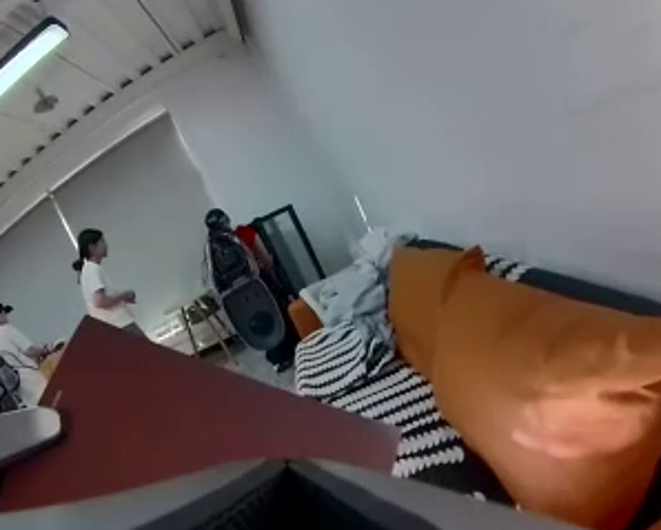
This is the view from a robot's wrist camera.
At what distance from the camera does pixel <3, 227> appear?
Options: 282 centimetres | 160 centimetres | 90 centimetres
282 centimetres

Is the book located at <156, 413> or pixel <389, 364> the nearer one?
Options: the book located at <156, 413> | pixel <389, 364>
the book located at <156, 413>

Depth to pixel <535, 269>, please.
Options: 65 centimetres | 17 centimetres | 27 centimetres | 42 centimetres
65 centimetres

distance from camera to pixel <247, 367>?
Options: 256 centimetres | 393 centimetres | 604 centimetres | 928 centimetres
256 centimetres

Using depth, how far is pixel <389, 364> from the book located at <156, 413>?
Options: 92 centimetres | 201 centimetres
92 centimetres

Report the point-to-point distance between pixel <131, 80> and pixel <247, 367>.
Options: 289 centimetres | 188 centimetres
289 centimetres

How much distance separates the camera from pixel <56, 300>?
Options: 303 centimetres | 190 centimetres
303 centimetres

